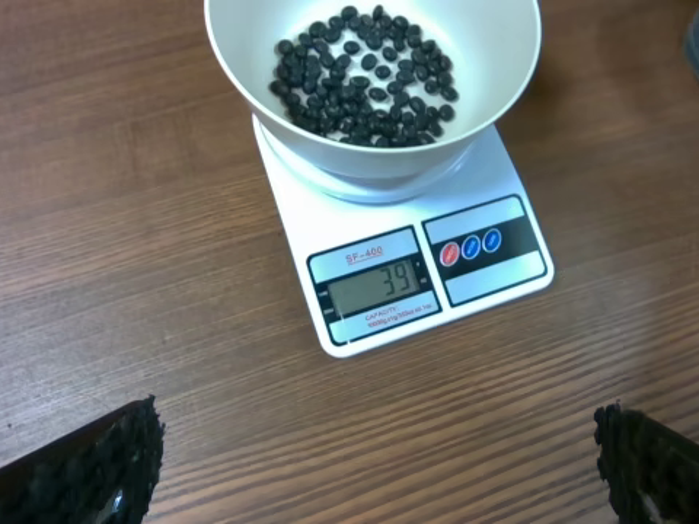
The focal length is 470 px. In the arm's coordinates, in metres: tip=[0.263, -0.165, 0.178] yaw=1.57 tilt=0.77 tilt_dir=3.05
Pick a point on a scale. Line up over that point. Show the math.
Scale: at (421, 249)
Where the gripper would land: (360, 421)
Error right in the picture ≈ 0.034 m
Error up in the picture ≈ 0.099 m
Picture right, in the arm's axes = (cos(yaw), sin(yaw)) = (cos(1.57), sin(1.57)) = (0.001, 1.000)
Picture up, in the arm's axes = (-sin(yaw), cos(yaw)) = (-1.000, 0.001)
Move = error right × picture right + error up × picture up = 0.034 × (0.001, 1.000) + 0.099 × (-1.000, 0.001) = (-0.099, 0.034) m
Target = tip + move = (0.263, -0.165) + (-0.099, 0.034) = (0.164, -0.131) m
Length of the move = √((-0.099)² + 0.034²) = 0.105 m
Already lined up (within 0.02 m)? 0.105 ≥ 0.02, so no
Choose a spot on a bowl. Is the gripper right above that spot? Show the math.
Bowl: at (485, 31)
Where the gripper would land: (360, 421)
Error right in the picture ≈ 0.068 m
Error up in the picture ≈ 0.224 m
Picture right, in the arm's axes = (cos(yaw), sin(yaw)) = (cos(1.57), sin(1.57)) = (0.001, 1.000)
Picture up, in the arm's axes = (-sin(yaw), cos(yaw)) = (-1.000, 0.001)
Move = error right × picture right + error up × picture up = 0.068 × (0.001, 1.000) + 0.224 × (-1.000, 0.001) = (-0.224, 0.068) m
Target = tip + move = (0.263, -0.165) + (-0.224, 0.068) = (0.039, -0.097) m
Length of the move = √((-0.224)² + 0.068²) = 0.234 m
Lined up (within 0.02 m)? 0.234 ≥ 0.02, so no
